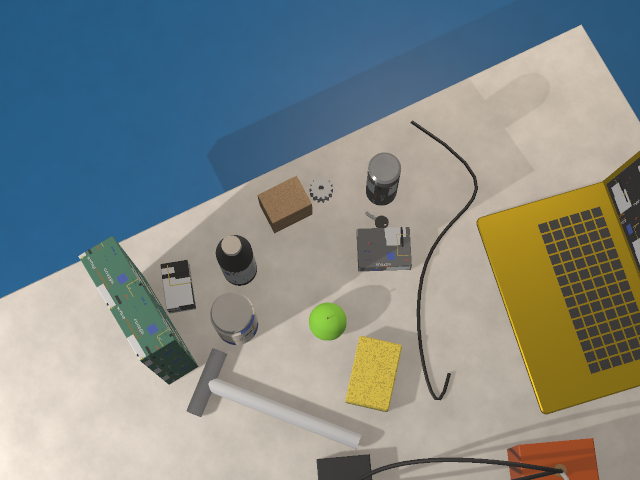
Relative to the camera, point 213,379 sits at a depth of 1.80m.
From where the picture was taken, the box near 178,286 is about 1.82m away.
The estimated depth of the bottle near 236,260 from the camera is 1.73m.
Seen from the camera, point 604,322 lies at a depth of 1.82m.
